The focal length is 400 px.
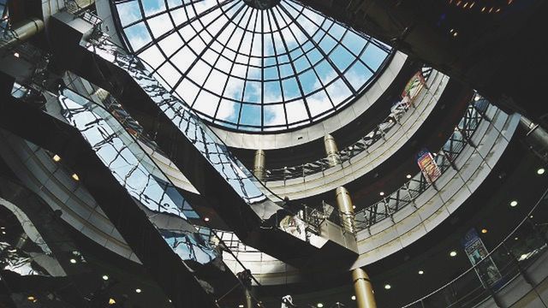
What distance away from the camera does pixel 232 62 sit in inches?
1100

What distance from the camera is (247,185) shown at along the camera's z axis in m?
13.5

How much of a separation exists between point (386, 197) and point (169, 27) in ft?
56.4

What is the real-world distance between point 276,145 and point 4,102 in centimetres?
1987

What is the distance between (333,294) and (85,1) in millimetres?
17263

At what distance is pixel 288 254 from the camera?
16.1m

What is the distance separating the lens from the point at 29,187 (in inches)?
565

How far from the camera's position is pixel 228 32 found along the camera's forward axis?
26891 millimetres

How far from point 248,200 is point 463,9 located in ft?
28.7

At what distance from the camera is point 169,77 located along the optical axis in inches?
1048

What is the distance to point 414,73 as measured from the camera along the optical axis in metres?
25.1

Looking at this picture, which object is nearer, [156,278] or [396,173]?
[156,278]

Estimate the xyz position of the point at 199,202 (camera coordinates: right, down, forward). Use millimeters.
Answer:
(-4161, 2687, 22016)

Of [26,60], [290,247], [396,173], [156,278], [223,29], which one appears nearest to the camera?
[156,278]

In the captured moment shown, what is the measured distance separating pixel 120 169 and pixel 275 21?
19875 mm

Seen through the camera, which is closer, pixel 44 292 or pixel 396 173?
pixel 44 292

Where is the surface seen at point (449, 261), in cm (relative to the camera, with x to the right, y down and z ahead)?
(746, 456, 1681)

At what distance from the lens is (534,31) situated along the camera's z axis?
5.71m

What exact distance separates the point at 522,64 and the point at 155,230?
7734mm

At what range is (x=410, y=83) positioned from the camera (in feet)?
79.5

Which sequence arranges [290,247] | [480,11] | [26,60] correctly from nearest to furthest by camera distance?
[480,11] < [26,60] < [290,247]

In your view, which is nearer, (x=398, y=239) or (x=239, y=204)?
(x=239, y=204)

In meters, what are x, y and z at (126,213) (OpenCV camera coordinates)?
(-3.51, 1.42, 9.43)
